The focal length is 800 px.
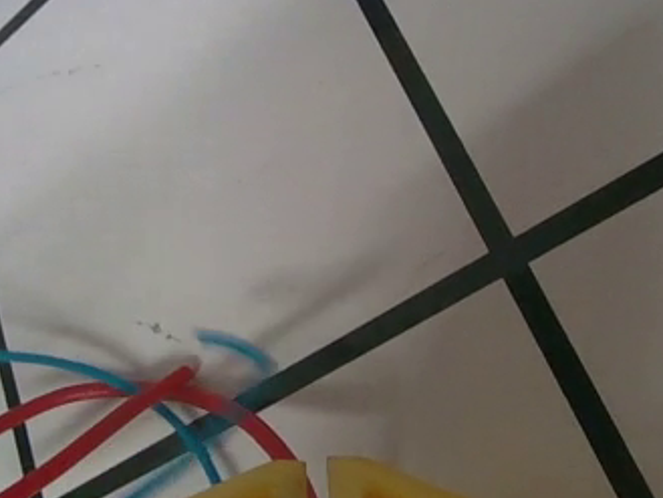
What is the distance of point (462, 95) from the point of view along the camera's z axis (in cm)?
11.6

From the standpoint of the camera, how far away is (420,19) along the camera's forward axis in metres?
0.121

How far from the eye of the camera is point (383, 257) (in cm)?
11.9

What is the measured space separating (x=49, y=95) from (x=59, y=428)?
0.220ft

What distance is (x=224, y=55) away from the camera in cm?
14.0

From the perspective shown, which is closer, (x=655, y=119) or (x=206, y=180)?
(x=655, y=119)

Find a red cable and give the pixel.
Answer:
(55,470)

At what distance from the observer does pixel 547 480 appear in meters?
0.104

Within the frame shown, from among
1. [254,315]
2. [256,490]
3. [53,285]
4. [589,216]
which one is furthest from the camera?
[53,285]

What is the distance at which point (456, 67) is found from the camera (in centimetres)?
11.7

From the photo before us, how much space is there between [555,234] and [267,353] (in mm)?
49

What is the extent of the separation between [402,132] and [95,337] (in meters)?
0.069

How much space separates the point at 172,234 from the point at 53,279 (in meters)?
0.031

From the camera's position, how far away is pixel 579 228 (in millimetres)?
106

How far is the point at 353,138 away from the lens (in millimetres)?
124

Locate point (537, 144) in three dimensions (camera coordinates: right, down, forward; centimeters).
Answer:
(2.8, -1.4, 11.0)

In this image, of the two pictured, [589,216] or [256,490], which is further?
[589,216]

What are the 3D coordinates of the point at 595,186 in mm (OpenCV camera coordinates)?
(35, -8, 105)
